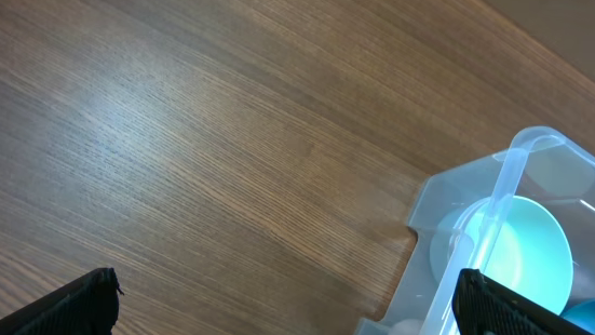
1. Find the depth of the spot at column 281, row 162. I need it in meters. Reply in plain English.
The spot at column 281, row 162 appears at a camera distance of 0.347 m.
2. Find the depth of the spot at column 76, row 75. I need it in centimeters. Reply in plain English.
The range from the camera to the spot at column 76, row 75 is 31.3 cm.
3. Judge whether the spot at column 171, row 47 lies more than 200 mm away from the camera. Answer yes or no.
Yes
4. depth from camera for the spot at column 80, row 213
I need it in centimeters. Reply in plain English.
The spot at column 80, row 213 is at a depth of 29.9 cm.
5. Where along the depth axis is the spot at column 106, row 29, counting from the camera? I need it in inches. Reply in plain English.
The range from the camera to the spot at column 106, row 29 is 12.8 in.
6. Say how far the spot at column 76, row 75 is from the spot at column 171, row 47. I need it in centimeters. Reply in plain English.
The spot at column 76, row 75 and the spot at column 171, row 47 are 9.0 cm apart.
